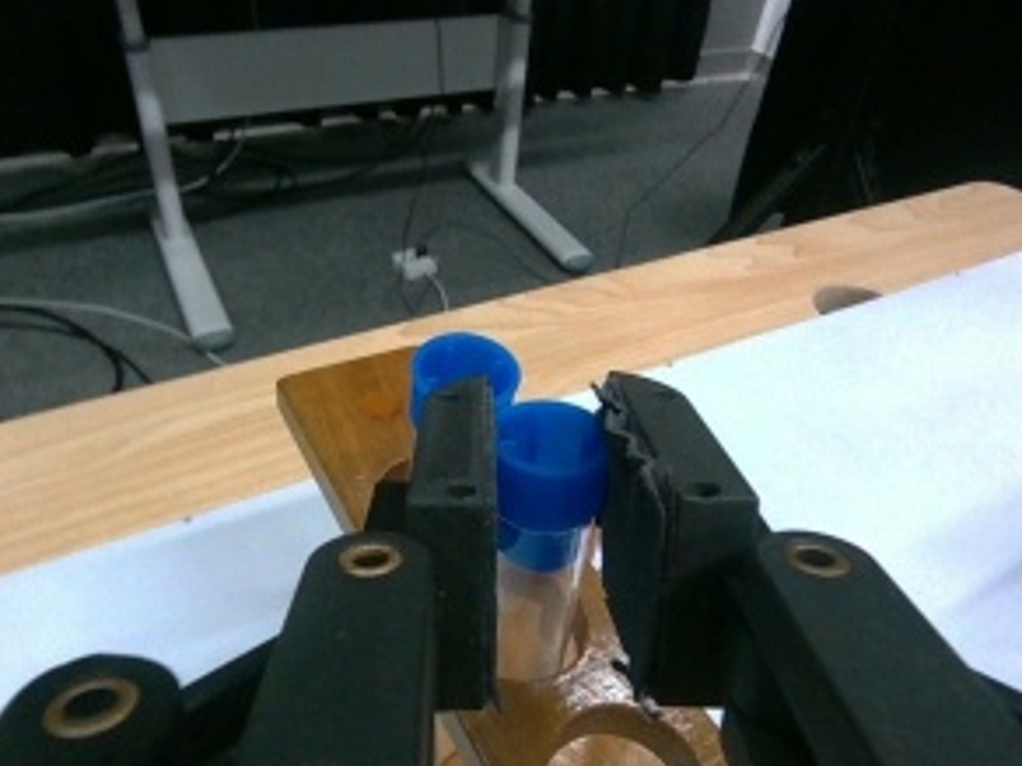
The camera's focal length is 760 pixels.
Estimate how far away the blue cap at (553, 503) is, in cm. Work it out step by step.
Actual size ≈ 2.1 cm
Edge pixels: (553, 403), (553, 568)
Size in pixels = 568 − 403 = 165 px
Distance from the camera = focal length × actual size ÷ size in pixels = 760 × 2.1 ÷ 165 = 9.7 cm
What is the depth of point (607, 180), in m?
1.95
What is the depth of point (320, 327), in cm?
139.4
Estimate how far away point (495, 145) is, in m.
1.74
